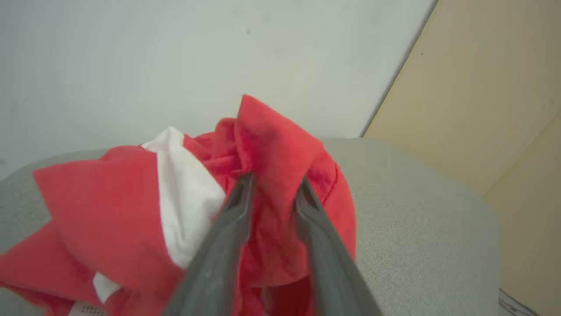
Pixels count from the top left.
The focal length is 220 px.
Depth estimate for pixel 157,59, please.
The z-distance from the camera to pixel 157,59 is 14.3 inches.
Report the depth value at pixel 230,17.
Along the camera's viewing axis, pixel 230,17 is 14.8 inches out.
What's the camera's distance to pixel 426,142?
From where the picture was taken, pixel 426,142 is about 25.4 inches away.
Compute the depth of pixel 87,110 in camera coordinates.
The estimated depth of pixel 87,110 from the camera is 13.7 inches.
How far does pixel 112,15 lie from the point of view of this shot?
Pixel 112,15 sits 11.7 inches from the camera.
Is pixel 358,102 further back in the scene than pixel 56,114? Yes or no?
yes
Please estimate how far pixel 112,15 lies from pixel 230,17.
A straight line from pixel 112,15 to pixel 230,17 would be 7.1 inches long.
